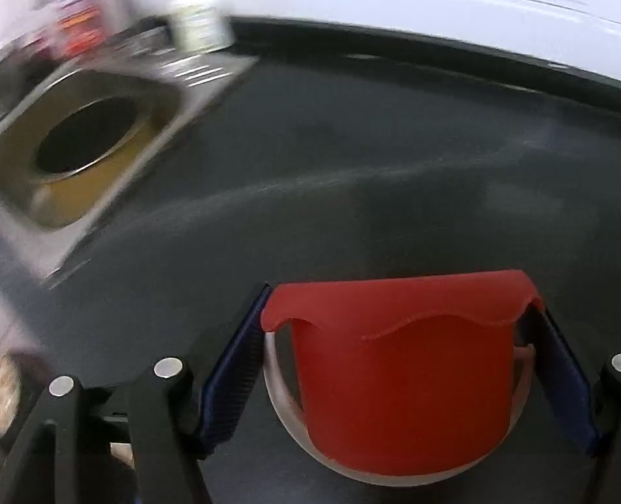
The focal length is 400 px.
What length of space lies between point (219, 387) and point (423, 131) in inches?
14.68

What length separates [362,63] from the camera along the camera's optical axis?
1.588ft

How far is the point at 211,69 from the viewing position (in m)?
0.53

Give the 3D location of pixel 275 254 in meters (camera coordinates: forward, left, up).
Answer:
(0.337, 0.029, -0.003)

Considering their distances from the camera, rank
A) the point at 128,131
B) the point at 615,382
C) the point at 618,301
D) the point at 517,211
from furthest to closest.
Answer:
the point at 128,131, the point at 517,211, the point at 618,301, the point at 615,382

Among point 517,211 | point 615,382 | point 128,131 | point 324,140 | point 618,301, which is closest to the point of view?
point 615,382

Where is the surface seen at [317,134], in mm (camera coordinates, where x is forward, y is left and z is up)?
(415, -5, 125)

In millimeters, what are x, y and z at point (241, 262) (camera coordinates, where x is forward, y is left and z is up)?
(338, 59, -10)

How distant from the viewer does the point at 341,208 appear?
1.159ft

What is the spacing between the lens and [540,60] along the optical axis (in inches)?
15.01

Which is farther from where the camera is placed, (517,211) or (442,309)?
(517,211)

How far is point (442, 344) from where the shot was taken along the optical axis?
82 millimetres

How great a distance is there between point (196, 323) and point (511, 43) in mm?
456

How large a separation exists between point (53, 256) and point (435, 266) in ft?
1.26

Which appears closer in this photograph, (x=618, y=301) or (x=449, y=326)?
(x=449, y=326)

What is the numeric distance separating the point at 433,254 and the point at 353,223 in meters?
0.07

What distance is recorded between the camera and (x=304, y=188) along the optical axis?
374 millimetres

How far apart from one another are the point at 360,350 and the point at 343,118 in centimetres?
37.9

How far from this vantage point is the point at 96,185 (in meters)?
0.49

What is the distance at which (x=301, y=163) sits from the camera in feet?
1.29

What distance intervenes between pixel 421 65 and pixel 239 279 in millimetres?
355

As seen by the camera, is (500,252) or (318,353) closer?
(318,353)

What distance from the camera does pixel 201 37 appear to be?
547mm
